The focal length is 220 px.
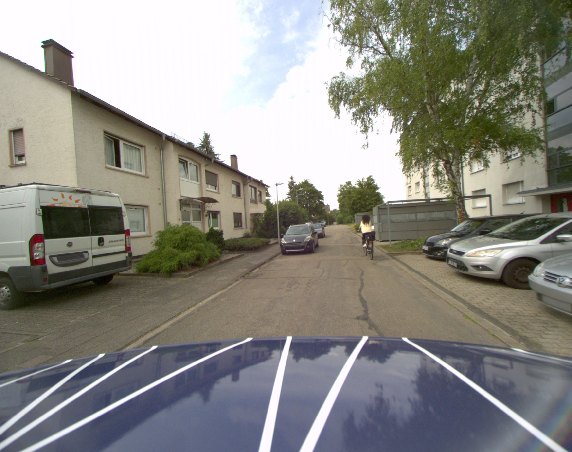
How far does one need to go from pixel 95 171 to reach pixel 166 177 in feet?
10.5

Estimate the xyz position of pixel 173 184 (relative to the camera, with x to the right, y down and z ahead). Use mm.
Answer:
(-5593, -2087, 11301)

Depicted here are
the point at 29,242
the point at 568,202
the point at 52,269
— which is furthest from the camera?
the point at 568,202

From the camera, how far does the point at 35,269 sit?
14.6 ft

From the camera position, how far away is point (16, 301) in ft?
14.7

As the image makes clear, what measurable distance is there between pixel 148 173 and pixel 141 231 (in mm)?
2696

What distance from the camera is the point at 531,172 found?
40.2 feet

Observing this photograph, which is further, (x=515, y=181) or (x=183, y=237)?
(x=515, y=181)

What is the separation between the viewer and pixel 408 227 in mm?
13564

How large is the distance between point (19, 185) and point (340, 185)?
60.1 m

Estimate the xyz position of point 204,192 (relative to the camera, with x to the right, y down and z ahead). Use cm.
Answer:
(-495, -203, 1378)

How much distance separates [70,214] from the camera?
5.02 meters

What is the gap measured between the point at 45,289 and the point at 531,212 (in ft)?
66.8

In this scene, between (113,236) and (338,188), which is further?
(338,188)

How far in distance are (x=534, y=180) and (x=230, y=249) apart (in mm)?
17137

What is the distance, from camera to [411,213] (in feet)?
44.3

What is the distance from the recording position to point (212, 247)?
966 centimetres

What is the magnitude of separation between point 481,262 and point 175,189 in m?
12.1

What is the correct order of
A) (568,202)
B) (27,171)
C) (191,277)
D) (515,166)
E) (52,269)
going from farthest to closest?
1. (515,166)
2. (568,202)
3. (27,171)
4. (191,277)
5. (52,269)

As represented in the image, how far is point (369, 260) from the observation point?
8.72 m

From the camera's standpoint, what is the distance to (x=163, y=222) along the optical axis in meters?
11.2

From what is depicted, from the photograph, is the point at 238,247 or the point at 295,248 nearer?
the point at 295,248

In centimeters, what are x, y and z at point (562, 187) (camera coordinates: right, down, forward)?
(1247, -174, 987)
